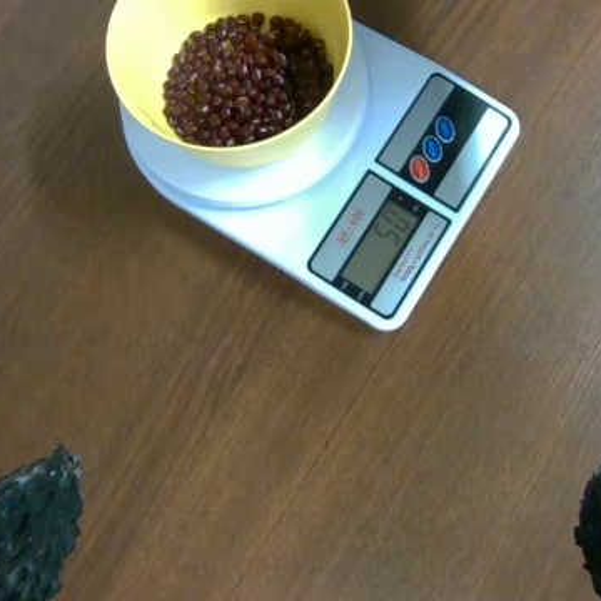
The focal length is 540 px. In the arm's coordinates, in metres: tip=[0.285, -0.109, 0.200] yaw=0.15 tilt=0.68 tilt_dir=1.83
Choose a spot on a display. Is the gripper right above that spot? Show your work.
Display: pixel (393, 227)
Where the gripper would land: (367, 444)
Error right in the image ≈ 0.015 m
Error up in the image ≈ 0.118 m
Image right, in the arm's axes = (cos(yaw), sin(yaw)) = (cos(0.15), sin(0.15)) = (0.989, 0.149)
Image up, in the arm's axes = (-sin(yaw), cos(yaw)) = (-0.149, 0.989)
Move = error right × image right + error up × image up = 0.015 × (0.989, 0.149) + 0.118 × (-0.149, 0.989) = (-0.003, 0.119) m
New position = tip + move = (0.285, -0.109) + (-0.003, 0.119) = (0.282, 0.010) m
Length of the move = √((-0.003)² + 0.119²) = 0.119 m
Lined up (within 0.02 m)? 0.119 ≥ 0.02, so no
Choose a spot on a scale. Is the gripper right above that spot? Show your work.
Scale: pixel (351, 211)
Where the gripper would land: (367, 444)
Error right in the image ≈ -0.009 m
Error up in the image ≈ 0.127 m
Image right, in the arm's axes = (cos(yaw), sin(yaw)) = (cos(0.15), sin(0.15)) = (0.989, 0.149)
Image up, in the arm's axes = (-sin(yaw), cos(yaw)) = (-0.149, 0.989)
Move = error right × image right + error up × image up = -0.009 × (0.989, 0.149) + 0.127 × (-0.149, 0.989) = (-0.028, 0.124) m
New position = tip + move = (0.285, -0.109) + (-0.028, 0.124) = (0.257, 0.015) m
Length of the move = √((-0.028)² + 0.124²) = 0.127 m
Lined up (within 0.02 m)? 0.127 ≥ 0.02, so no
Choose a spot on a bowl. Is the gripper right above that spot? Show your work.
Bowl: pixel (151, 24)
Where the gripper would land: (367, 444)
Error right in the image ≈ -0.112 m
Error up in the image ≈ 0.212 m
Image right, in the arm's axes = (cos(yaw), sin(yaw)) = (cos(0.15), sin(0.15)) = (0.989, 0.149)
Image up, in the arm's axes = (-sin(yaw), cos(yaw)) = (-0.149, 0.989)
Move = error right × image right + error up × image up = -0.112 × (0.989, 0.149) + 0.212 × (-0.149, 0.989) = (-0.142, 0.193) m
New position = tip + move = (0.285, -0.109) + (-0.142, 0.193) = (0.143, 0.084) m
Length of the move = √((-0.142)² + 0.193²) = 0.240 m
Lined up (within 0.02 m)? 0.240 ≥ 0.02, so no
